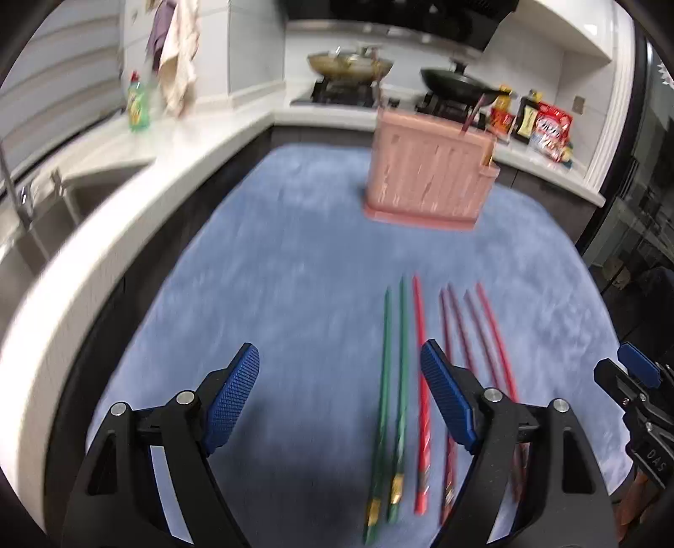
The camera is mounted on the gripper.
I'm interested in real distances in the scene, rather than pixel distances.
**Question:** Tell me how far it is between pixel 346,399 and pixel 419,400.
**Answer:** Roughly 62 millimetres in a straight line.

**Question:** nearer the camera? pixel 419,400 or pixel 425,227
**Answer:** Pixel 419,400 is closer to the camera.

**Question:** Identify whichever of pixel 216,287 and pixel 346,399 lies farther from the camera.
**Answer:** Pixel 216,287 sits farther back.

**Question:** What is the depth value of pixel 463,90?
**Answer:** Close to 648 millimetres.

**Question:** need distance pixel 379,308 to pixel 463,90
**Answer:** Around 864 millimetres, point to point.

